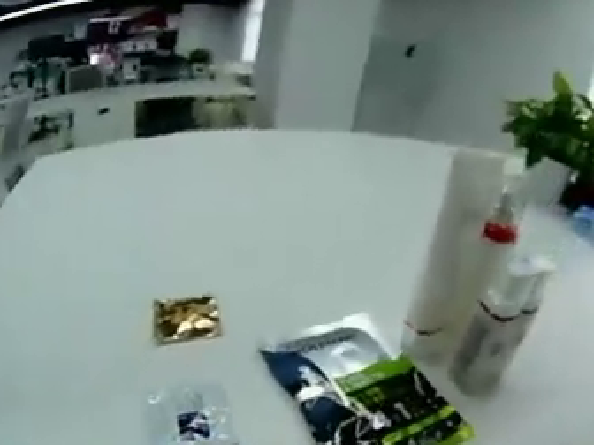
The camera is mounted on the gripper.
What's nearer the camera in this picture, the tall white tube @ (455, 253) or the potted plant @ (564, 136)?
The tall white tube is in front.
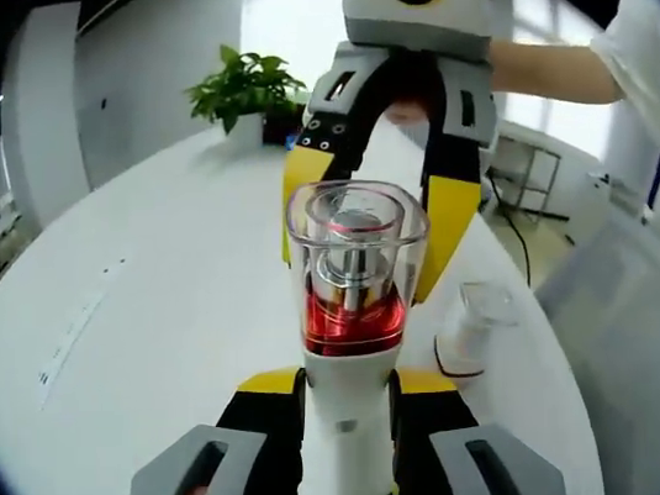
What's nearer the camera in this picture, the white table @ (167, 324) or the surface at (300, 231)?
The surface at (300, 231) is in front.
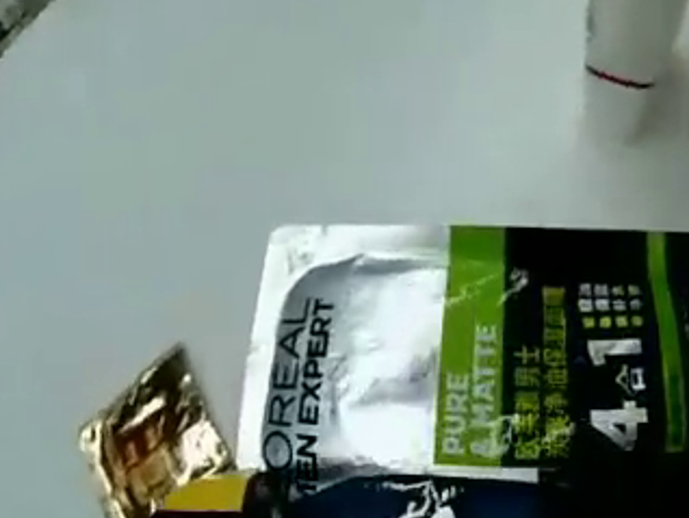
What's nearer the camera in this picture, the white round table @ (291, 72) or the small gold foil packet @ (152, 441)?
The small gold foil packet is in front.
